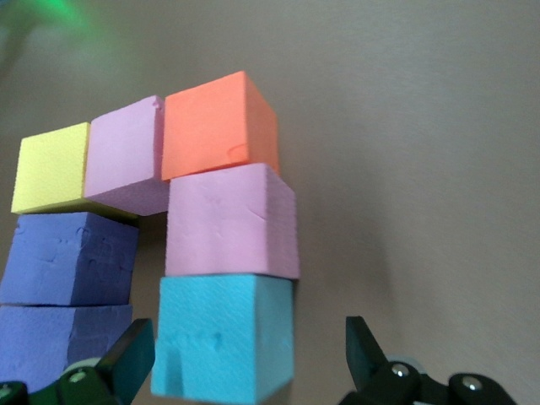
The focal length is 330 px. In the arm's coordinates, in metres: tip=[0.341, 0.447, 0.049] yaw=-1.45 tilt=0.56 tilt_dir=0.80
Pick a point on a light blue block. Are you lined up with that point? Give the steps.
Light blue block: pixel (224, 342)
Going straight down, the gripper lands at: (250, 322)
Offset right in the picture ≈ -0.010 m
Offset up in the picture ≈ -0.009 m
Picture right, in the arm's axes = (cos(yaw), sin(yaw)) = (cos(-1.45), sin(-1.45)) = (0.121, -0.993)
Picture up, in the arm's axes = (-sin(yaw), cos(yaw)) = (0.993, 0.121)
Move = offset right · picture right + offset up · picture up = -0.010 · (0.121, -0.993) + (-0.009) · (0.993, 0.121) = (-0.010, 0.009) m
Goal = tip + move = (0.341, 0.447) + (-0.010, 0.009) = (0.331, 0.456) m
Distance to move = √((-0.010)² + 0.009²) = 0.013 m
Lined up (within 0.02 m)? 0.013 < 0.02, so yes
